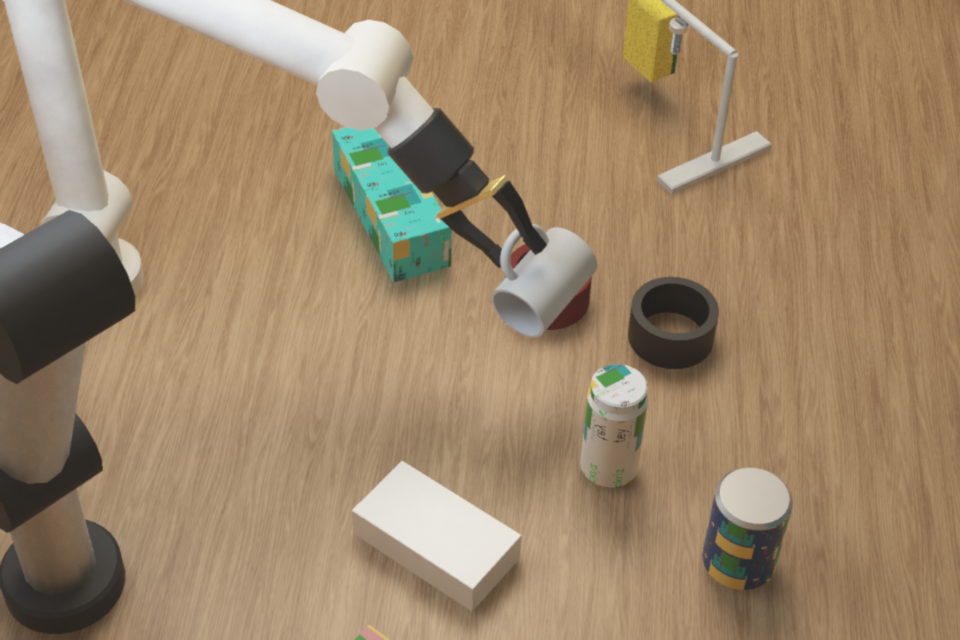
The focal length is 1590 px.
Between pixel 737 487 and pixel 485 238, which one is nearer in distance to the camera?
pixel 737 487

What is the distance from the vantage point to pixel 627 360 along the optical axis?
5.840 ft

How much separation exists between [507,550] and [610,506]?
14.3 cm

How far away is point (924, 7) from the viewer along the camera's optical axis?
2245mm

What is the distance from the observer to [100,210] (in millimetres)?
1734

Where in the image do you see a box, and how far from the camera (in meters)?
(391, 206), 1.847 meters

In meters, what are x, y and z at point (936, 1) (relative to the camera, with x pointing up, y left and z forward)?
(0.451, -0.646, 2.255)

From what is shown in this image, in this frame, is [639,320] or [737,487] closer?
[737,487]

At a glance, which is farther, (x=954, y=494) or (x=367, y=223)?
(x=367, y=223)

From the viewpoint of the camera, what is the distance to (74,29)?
217.1 centimetres

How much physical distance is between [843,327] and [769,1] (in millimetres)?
625

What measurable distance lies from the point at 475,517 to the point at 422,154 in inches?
14.24

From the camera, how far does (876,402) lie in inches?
68.71

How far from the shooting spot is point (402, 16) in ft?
7.24

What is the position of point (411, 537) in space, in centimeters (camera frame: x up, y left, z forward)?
(-21.3, 6.7, 156.2)

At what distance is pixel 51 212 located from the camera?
1.72 metres

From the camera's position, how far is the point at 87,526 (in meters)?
1.57

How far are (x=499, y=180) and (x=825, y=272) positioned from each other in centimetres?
51.2
